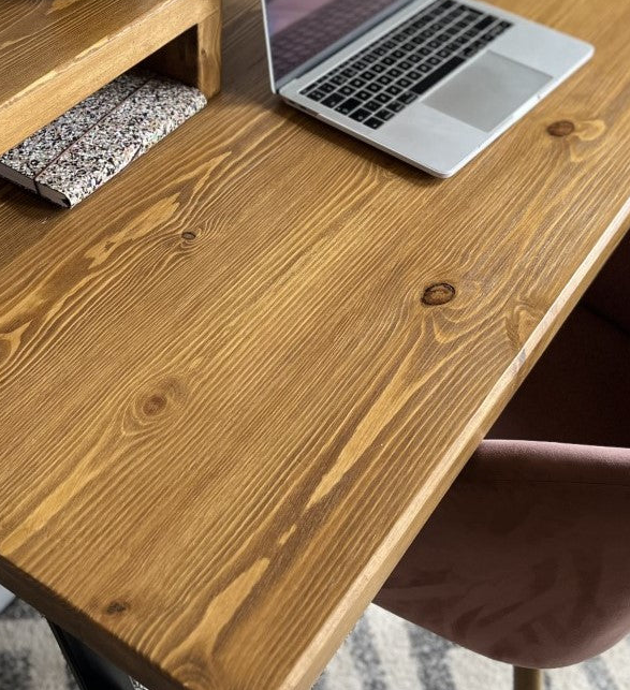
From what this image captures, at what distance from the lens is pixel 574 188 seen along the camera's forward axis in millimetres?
941

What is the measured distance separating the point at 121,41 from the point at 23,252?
196 millimetres

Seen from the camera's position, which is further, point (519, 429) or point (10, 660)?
point (10, 660)

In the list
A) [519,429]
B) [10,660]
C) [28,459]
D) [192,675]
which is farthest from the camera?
[10,660]

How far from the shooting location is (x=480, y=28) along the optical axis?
3.75 ft

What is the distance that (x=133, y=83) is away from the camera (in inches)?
39.0

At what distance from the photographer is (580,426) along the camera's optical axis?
3.60ft

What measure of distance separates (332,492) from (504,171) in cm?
42

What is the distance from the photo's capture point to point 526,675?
1027 mm

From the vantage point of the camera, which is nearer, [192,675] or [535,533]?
[192,675]

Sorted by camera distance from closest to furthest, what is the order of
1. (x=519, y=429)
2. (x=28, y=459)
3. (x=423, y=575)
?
(x=28, y=459) < (x=423, y=575) < (x=519, y=429)

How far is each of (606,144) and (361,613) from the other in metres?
0.56

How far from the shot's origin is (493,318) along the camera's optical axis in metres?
0.82

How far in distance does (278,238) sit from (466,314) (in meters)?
0.18

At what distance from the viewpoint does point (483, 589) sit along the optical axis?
874 millimetres

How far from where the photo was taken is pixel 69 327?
776 mm

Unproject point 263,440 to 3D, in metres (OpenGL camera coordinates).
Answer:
(-0.04, -0.07, -0.71)

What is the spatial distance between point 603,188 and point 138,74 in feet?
1.52

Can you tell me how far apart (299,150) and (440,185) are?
0.14m

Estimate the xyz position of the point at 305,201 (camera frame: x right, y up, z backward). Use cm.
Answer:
(-1, 13, -91)

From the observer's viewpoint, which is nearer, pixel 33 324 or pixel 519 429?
pixel 33 324

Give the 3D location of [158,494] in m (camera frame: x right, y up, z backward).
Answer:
(-0.11, -0.10, -0.67)

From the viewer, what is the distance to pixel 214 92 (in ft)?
3.30
